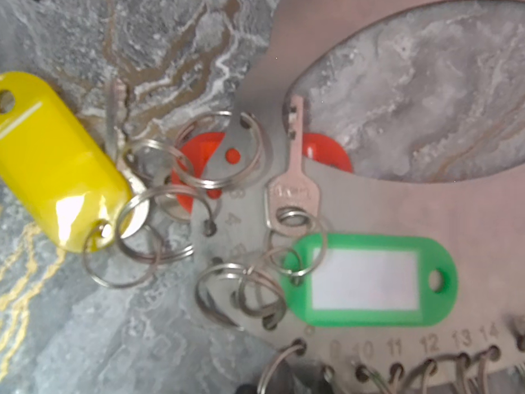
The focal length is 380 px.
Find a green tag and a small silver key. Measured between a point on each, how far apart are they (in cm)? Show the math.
Green tag: pixel (382, 281), depth ≈ 10.3 cm
Small silver key: pixel (292, 189), depth ≈ 10.3 cm
Offset in the image plane ≈ 3.4 cm
Depth offset = 10.3 - 10.3 = 0.0 cm
Straight-line distance = √(offset in the image plane² + depth offset²) = √(3.4² + 0.0²) = 3.4 cm
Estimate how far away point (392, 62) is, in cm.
11.5
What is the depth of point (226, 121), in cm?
10.5
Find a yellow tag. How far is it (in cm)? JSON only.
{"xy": [29, 135], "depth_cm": 9.4}
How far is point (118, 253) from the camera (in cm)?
9.8
